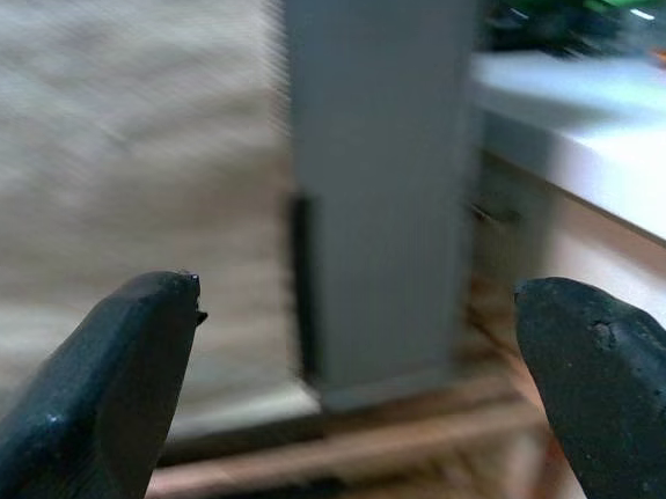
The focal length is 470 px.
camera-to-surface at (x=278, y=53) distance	7 inches.
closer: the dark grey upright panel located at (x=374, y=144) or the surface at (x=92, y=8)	The surface at (x=92, y=8).
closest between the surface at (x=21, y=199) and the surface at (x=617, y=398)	The surface at (x=617, y=398).
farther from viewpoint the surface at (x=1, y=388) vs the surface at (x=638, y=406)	The surface at (x=1, y=388).
